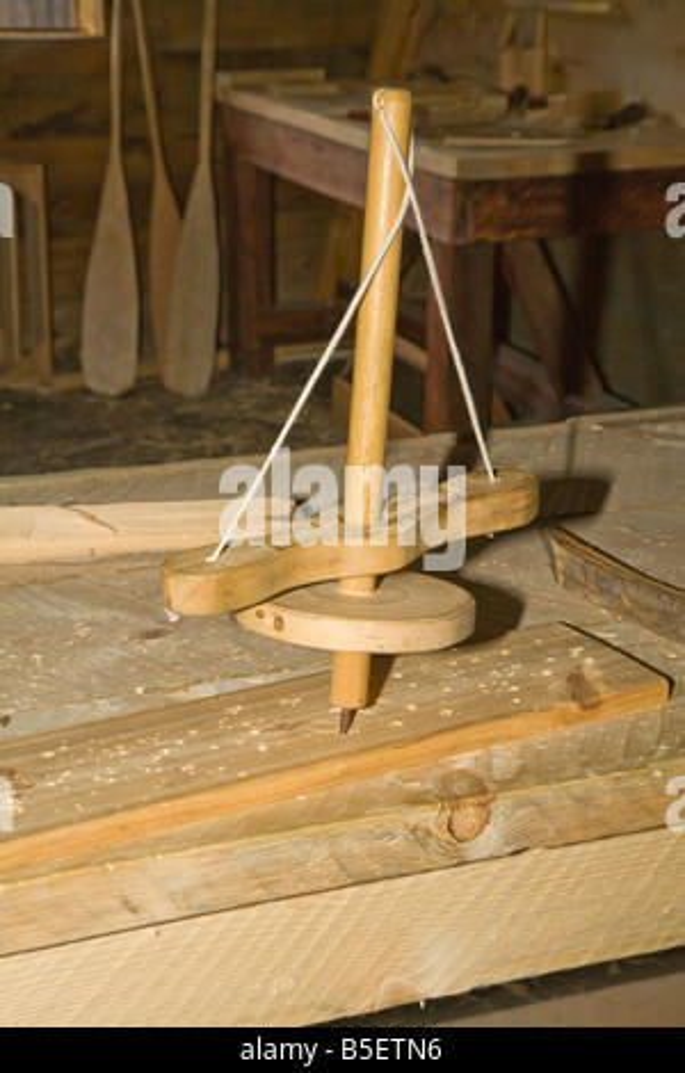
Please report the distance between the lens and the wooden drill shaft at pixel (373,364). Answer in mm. 1645 mm
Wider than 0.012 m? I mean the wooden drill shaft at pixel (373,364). Yes
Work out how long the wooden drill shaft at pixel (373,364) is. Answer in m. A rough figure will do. 0.47 m
